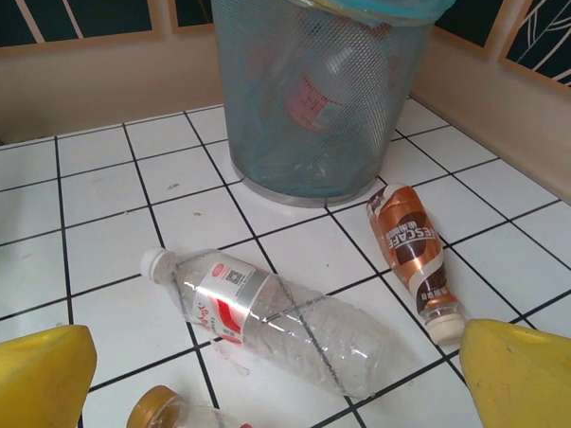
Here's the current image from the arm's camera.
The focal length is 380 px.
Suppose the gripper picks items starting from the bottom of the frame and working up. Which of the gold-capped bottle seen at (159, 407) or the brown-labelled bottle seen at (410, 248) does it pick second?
the brown-labelled bottle
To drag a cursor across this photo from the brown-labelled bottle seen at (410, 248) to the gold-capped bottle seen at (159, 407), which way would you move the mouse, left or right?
left
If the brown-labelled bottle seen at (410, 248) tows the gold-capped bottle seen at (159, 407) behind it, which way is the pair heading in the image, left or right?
right
